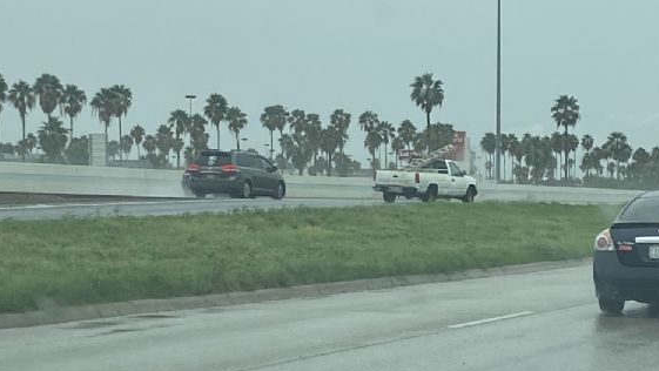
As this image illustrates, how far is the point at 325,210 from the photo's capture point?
32.9 metres

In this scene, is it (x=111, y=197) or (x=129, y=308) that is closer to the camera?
(x=129, y=308)

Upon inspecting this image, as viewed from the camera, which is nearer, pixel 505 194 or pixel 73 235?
pixel 73 235

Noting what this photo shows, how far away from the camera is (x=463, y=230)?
3331cm

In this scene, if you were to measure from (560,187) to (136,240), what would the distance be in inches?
1819

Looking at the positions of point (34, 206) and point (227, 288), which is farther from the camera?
point (34, 206)

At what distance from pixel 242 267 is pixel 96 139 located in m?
35.0

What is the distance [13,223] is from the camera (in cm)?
2260

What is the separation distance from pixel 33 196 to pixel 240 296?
81.6 feet

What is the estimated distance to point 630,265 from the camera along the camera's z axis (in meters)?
15.5

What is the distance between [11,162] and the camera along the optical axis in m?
44.1

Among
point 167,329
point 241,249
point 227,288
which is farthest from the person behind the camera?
point 241,249

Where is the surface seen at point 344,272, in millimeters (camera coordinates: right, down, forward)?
(262, 1499, 21672)

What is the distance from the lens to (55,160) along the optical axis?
1997 inches

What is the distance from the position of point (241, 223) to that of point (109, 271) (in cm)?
935

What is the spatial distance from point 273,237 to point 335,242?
1.45 meters

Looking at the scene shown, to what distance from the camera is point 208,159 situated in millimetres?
43430

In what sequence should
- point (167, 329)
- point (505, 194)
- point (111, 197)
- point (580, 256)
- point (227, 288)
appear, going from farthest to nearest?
point (505, 194) → point (111, 197) → point (580, 256) → point (227, 288) → point (167, 329)

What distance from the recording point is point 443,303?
18411 mm

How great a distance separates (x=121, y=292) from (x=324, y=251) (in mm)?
7192

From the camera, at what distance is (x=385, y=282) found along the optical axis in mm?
21987

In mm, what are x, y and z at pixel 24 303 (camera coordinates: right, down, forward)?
(-3753, 1451, 15623)

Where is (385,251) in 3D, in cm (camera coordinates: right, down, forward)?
(112, 132, 2517)
